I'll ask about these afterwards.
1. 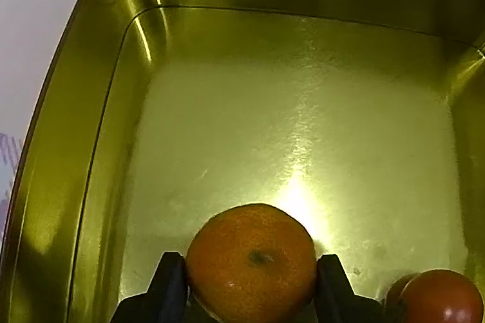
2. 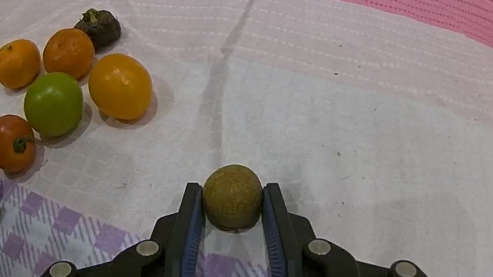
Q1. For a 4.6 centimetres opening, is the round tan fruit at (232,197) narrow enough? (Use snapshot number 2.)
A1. Yes.

